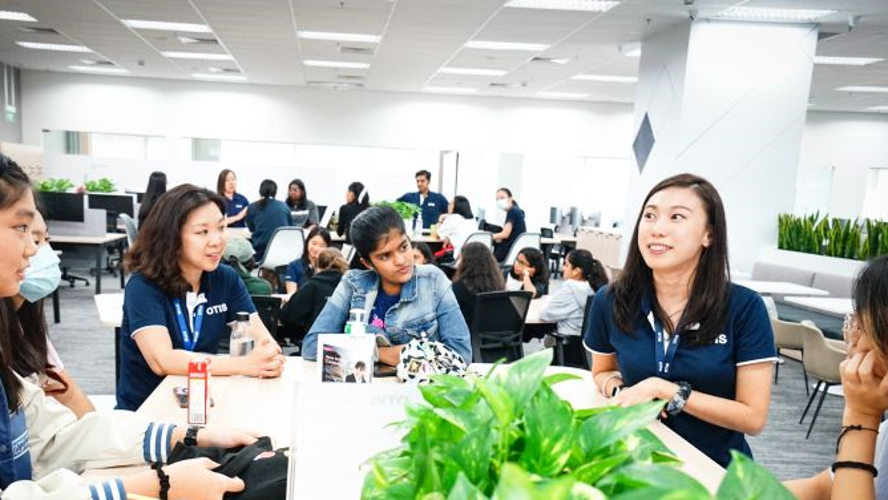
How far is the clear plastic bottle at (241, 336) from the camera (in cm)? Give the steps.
Endpoints: (241, 312), (241, 356)
Physical size ≈ 15.5 cm
Size in pixels = 356 - 312 = 44 px
Focal length ≈ 830 px
Depth = focal length * physical size / size in pixels = 830 * 15.5 / 44 = 292.4 cm
